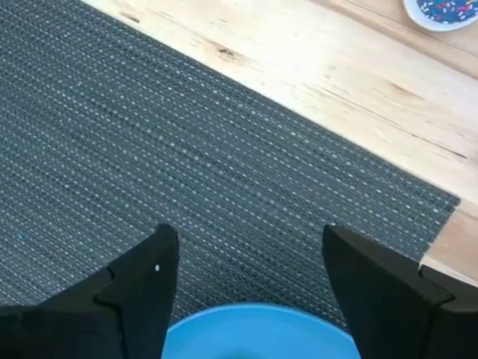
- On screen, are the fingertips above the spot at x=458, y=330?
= yes
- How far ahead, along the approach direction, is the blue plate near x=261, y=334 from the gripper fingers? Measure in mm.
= 80
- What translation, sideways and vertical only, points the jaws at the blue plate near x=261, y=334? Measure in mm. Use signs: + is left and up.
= -17, -126
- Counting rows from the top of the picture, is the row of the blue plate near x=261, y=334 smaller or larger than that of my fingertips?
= larger
